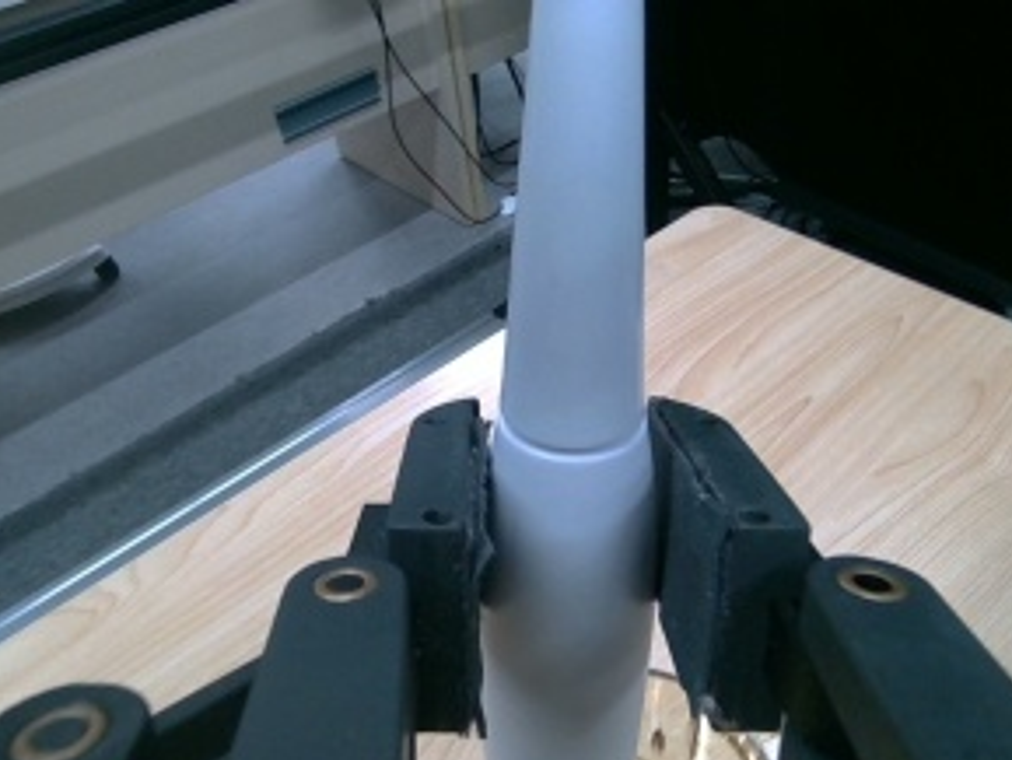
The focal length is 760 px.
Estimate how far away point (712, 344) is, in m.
0.48
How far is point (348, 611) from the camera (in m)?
0.07
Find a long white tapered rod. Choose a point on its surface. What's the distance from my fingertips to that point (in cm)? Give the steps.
Where the fingertips would meet: pixel (551, 471), depth ≈ 11.4 cm
Long white tapered rod: pixel (565, 621), depth ≈ 9.4 cm
Ahead = object depth − fingertip depth = 9.4 − 11.4 = -2.0 cm
Right of the fingertips ≈ 0.0 cm
Down from the fingertips ≈ 1.7 cm
Distance = √(ahead² + right² + down²) = √((-2.0)² + 0.0² + 1.7²) = 2.6 cm
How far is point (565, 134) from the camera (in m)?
0.08
